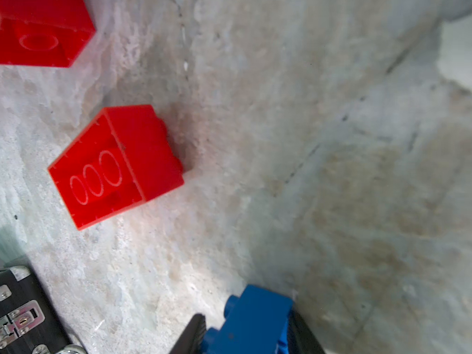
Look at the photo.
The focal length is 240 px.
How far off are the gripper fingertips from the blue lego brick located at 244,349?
1.8 cm

